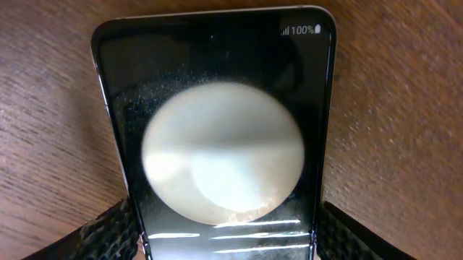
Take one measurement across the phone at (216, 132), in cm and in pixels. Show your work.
True size ≈ 7.6 cm
Edge pixels: (113, 132), (325, 132)
Size in the image = 325 - 113 = 212 px
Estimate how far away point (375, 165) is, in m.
0.095
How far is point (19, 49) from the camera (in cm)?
7.6
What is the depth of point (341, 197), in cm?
9.9
